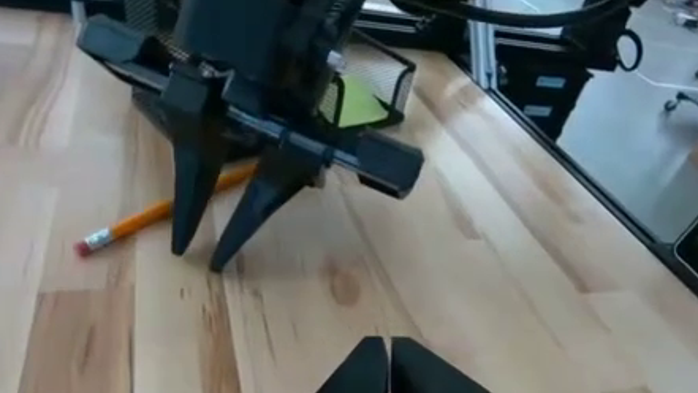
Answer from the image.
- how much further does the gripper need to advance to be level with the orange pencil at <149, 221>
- 19 cm
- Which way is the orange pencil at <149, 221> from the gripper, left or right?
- left
